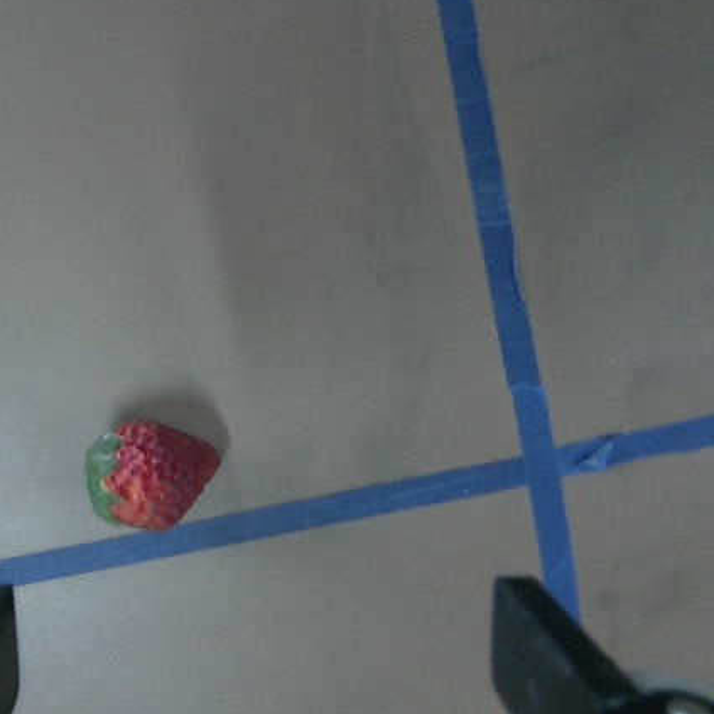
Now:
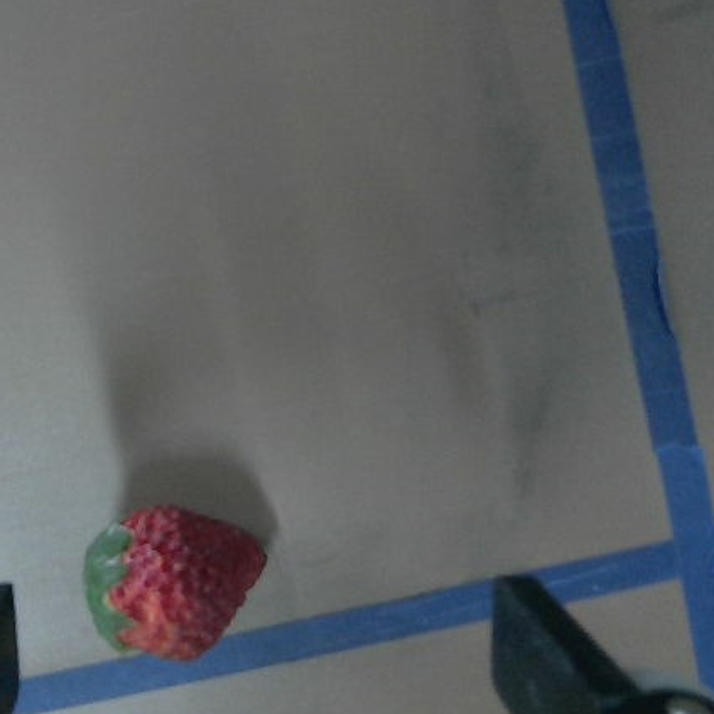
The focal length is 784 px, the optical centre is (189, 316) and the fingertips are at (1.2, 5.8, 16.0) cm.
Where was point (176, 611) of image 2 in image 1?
[153, 493]
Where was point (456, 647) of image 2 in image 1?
[361, 534]
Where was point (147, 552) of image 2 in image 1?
[133, 451]
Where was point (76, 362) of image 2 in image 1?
[82, 311]
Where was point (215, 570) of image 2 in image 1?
[182, 465]
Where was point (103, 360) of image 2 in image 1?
[102, 310]
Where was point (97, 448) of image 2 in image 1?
[95, 377]
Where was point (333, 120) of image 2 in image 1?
[276, 137]
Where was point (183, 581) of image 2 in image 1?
[158, 471]
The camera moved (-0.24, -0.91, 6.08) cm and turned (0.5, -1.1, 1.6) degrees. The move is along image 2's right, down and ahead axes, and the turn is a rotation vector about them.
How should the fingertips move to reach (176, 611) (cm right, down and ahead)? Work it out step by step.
In image 1: (153, 493)
Lens distortion: small
Corrected for the turn = (153, 493) rotated by (-0.5, 1.1, -1.6) degrees = (173, 501)
Shift in y = 501 - 611 = -110 px
Pixels from centre = 501 - 316 = 185 px
Depth = (focal length · move down - pixels from centre · move ahead) / shift = (784 · (-0.91) - 185 · 6.08) / (-110) = (-713.44 - 1124.8) / (-110) = -1838.24 / (-110) = 16.7 cm
Right of the camera = (x - centre x) · depth / focal length = (176 - 189) · 16.7 / 784 = -0.3 cm
Down from the camera = (y - centre y) · depth / focal length = (611 - 316) · 16.7 / 784 = 6.3 cm
Offset = (right, down, depth) - fingertips = (-0.3, 6.3, 16.7) - (1.2, 5.8, 16.0) = (-1.5, 0.5, 0.7) cm
Between the fingers? yes
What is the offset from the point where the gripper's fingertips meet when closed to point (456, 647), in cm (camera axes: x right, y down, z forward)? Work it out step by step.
In image 1: (361, 534)
Lens distortion: small
Corrected for the turn = (361, 534) rotated by (-0.5, 1.1, -1.6) degrees = (383, 537)
Shift in y = 537 - 647 = -110 px
Pixels from centre = 537 - 316 = 221 px
Depth = (focal length · move down - pixels from centre · move ahead) / shift = (784 · (-0.91) - 221 · 6.08) / (-110) = (-713.44 - 1343.68) / (-110) = -2057.12 / (-110) = 18.7 cm
Right of the camera = (x - centre x) · depth / focal length = (456 - 189) · 18.7 / 784 = 6.4 cm
Down from the camera = (y - centre y) · depth / focal length = (647 - 316) · 18.7 / 784 = 7.9 cm
Offset = (right, down, depth) - fingertips = (6.4, 7.9, 18.7) - (1.2, 5.8, 16.0) = (5.2, 2.1, 2.7) cm
Between the fingers? no
